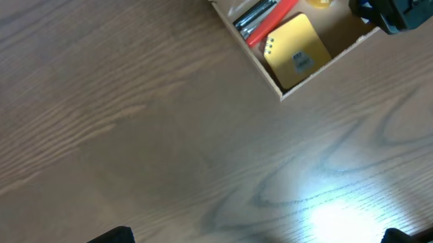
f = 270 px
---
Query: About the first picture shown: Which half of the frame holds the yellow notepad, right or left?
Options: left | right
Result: right
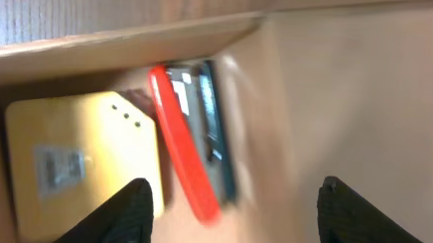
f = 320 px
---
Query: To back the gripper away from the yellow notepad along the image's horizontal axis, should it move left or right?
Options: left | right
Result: right
